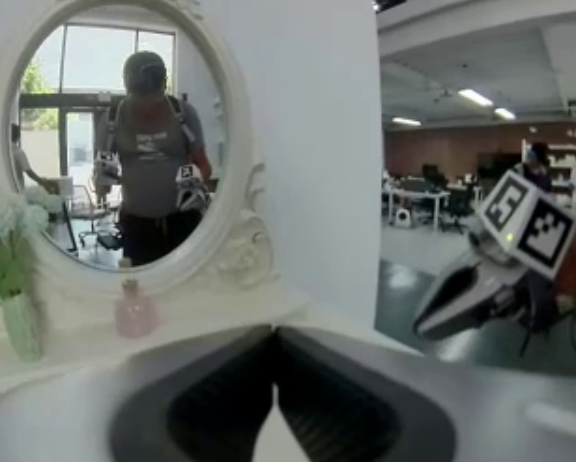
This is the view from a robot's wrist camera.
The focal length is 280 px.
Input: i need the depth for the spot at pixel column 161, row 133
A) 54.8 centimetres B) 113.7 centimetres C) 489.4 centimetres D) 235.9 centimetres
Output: A) 54.8 centimetres
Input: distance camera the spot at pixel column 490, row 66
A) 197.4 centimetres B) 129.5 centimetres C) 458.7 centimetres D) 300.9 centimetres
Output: D) 300.9 centimetres
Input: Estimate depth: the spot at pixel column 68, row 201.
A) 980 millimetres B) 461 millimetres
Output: B) 461 millimetres
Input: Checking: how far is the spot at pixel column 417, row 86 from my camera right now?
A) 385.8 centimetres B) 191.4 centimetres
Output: A) 385.8 centimetres
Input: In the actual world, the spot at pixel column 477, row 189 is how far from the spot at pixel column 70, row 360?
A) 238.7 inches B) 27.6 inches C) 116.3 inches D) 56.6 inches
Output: A) 238.7 inches
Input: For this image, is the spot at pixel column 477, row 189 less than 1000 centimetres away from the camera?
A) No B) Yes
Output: B) Yes
